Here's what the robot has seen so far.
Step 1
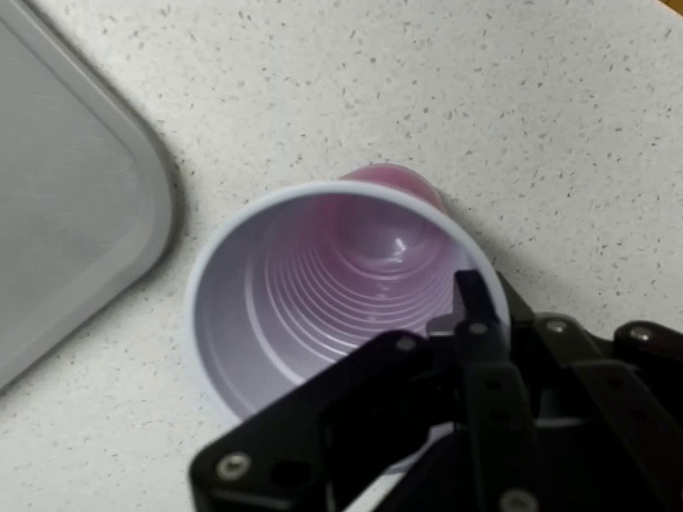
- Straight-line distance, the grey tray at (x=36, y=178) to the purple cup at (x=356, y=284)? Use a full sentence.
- The distance of the grey tray at (x=36, y=178) from the purple cup at (x=356, y=284) is about 176mm.
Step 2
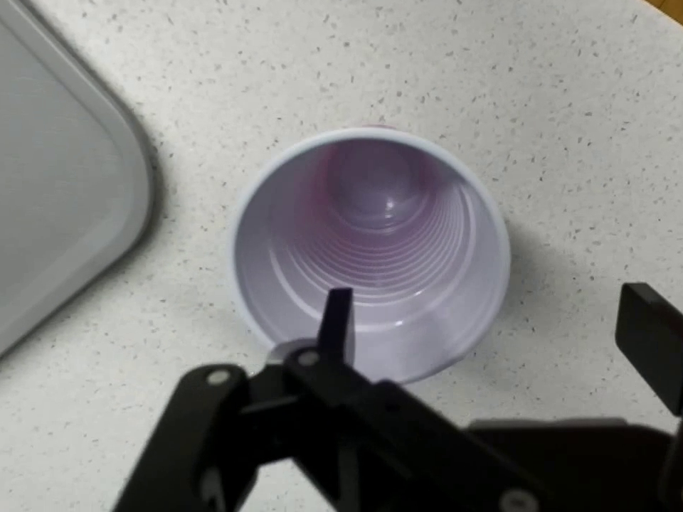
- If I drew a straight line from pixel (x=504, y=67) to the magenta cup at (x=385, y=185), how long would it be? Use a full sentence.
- Measured point to point, pixel (x=504, y=67) and the magenta cup at (x=385, y=185) are 83mm apart.
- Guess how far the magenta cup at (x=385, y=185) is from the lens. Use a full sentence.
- The estimated depth of the magenta cup at (x=385, y=185) from the camera is 260mm.
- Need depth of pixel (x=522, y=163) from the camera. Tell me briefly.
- From the viewpoint of this photo, pixel (x=522, y=163) is 265mm away.
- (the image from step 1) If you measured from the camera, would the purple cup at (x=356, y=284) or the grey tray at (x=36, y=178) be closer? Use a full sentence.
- Depth-wise, of the purple cup at (x=356, y=284) and the grey tray at (x=36, y=178), the nearer is the purple cup.
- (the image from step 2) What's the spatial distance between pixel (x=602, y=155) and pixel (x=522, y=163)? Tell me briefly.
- Pixel (x=602, y=155) and pixel (x=522, y=163) sit about 42mm from each other.
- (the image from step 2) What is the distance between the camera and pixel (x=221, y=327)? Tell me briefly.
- The distance from the camera to pixel (x=221, y=327) is 321mm.
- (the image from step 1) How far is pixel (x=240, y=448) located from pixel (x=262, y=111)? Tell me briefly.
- Pixel (x=240, y=448) and pixel (x=262, y=111) are 199mm apart.
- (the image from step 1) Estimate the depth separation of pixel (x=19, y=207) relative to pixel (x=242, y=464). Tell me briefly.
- With pixel (x=242, y=464) set to zero depth, pixel (x=19, y=207) sits at 201mm.
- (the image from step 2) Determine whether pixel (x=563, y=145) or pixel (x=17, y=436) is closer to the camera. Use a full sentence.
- Measured from the camera, the closer of pixel (x=563, y=145) and pixel (x=17, y=436) is pixel (x=563, y=145).
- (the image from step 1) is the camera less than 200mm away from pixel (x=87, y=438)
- Nope.
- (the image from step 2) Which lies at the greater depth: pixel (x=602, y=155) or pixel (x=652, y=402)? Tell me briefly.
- For pixel (x=602, y=155) versus pixel (x=652, y=402), the deeper object is pixel (x=652, y=402).
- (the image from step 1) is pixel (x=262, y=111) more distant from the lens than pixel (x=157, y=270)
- Nope.
